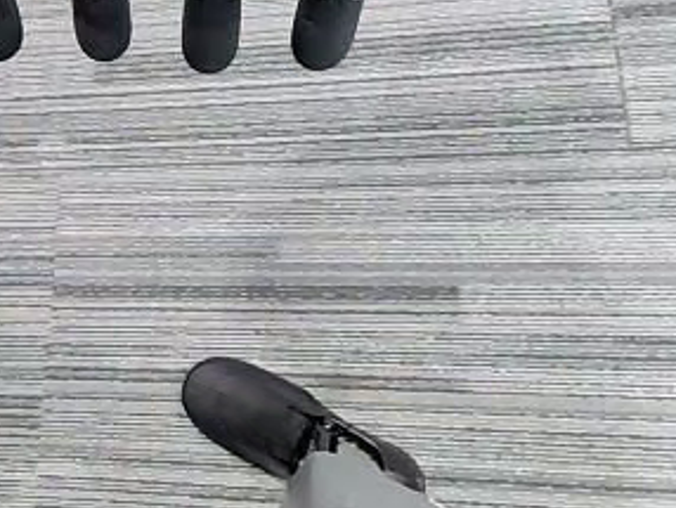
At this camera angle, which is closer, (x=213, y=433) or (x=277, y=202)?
(x=213, y=433)

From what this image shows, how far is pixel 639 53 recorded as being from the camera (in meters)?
0.675

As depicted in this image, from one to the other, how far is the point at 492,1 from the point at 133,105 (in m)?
0.319

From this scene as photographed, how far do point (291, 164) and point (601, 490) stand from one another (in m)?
0.326

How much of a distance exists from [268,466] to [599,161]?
35.1 centimetres

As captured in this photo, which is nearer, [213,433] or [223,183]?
[213,433]

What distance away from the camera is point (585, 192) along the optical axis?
2.118 ft

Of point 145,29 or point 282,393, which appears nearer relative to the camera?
point 282,393

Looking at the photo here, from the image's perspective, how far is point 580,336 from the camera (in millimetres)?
619

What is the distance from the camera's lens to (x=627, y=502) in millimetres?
594

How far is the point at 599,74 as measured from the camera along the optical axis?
669mm

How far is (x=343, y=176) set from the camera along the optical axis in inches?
25.05

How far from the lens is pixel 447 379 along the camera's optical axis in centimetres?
60.4

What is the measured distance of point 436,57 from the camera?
665 mm

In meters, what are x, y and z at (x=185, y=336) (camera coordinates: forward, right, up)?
(0.594, -0.121, -0.068)

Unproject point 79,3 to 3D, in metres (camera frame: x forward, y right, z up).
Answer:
(0.160, -0.058, 0.057)

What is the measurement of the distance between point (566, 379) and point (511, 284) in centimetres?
7.7

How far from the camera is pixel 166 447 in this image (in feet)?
1.881

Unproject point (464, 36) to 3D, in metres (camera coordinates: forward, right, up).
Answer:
(0.671, 0.102, 0.184)

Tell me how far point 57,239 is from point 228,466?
236 millimetres

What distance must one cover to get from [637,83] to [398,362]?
0.296 metres
